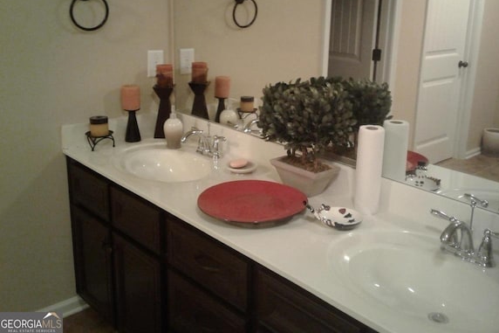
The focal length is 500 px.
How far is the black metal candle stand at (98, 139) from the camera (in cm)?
228.3
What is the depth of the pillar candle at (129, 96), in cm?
236.1
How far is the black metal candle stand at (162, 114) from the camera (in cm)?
246.5
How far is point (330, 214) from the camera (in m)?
1.56
